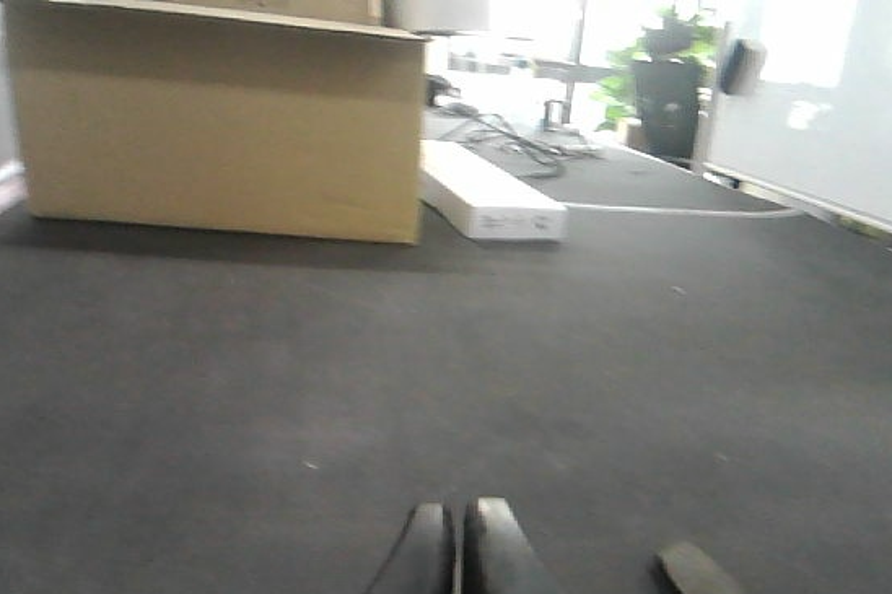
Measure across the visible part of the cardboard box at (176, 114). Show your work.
Real size ≈ 44.6 cm
Edges: (14, 102), (418, 132)
Size in the image = sqrt((418 - 14)^2 + (132 - 102)^2) = 405 px
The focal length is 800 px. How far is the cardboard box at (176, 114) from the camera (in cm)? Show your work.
Depth = focal length * real size / size in the image = 800 * 44.6 / 405 = 88.1 cm
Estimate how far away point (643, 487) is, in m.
0.51
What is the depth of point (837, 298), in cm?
97.0
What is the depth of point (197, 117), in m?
0.92
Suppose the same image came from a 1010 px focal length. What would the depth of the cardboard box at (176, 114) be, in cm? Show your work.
Depth = focal length * real size / size in the image = 1010 * 44.6 / 405 = 111.2 cm
